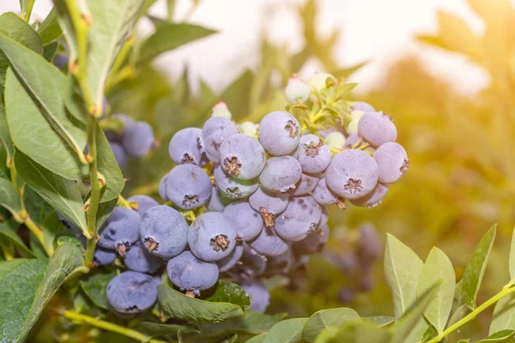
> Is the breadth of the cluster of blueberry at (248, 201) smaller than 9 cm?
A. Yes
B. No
A
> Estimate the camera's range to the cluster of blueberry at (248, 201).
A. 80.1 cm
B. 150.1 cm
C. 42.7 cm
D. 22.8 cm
D
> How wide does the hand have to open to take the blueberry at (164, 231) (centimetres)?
1.6 cm
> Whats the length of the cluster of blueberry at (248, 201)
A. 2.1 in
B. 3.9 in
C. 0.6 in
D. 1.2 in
B
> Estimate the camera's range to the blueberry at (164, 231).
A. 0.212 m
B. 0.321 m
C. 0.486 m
A
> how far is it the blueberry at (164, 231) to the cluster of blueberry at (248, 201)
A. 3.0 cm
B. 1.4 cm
A
